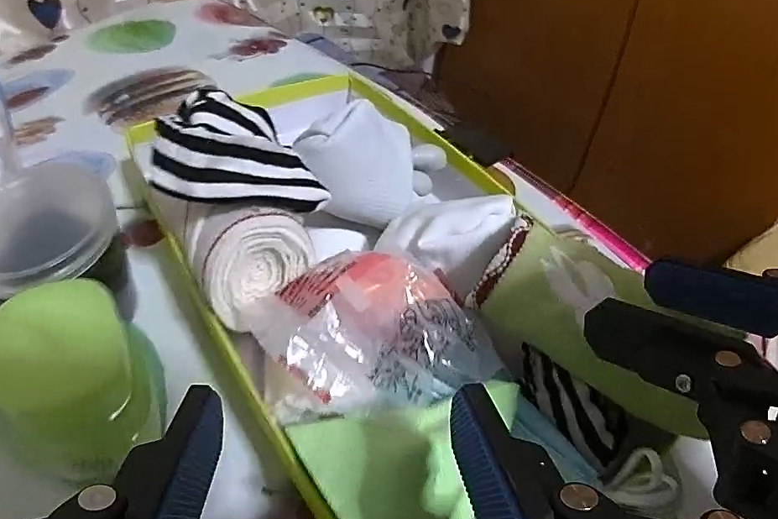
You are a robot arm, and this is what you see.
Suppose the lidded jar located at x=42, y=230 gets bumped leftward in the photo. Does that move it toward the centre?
no
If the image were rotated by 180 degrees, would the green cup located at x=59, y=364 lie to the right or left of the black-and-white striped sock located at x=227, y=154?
right
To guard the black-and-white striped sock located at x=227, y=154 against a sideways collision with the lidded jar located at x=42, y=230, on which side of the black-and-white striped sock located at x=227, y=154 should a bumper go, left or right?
left
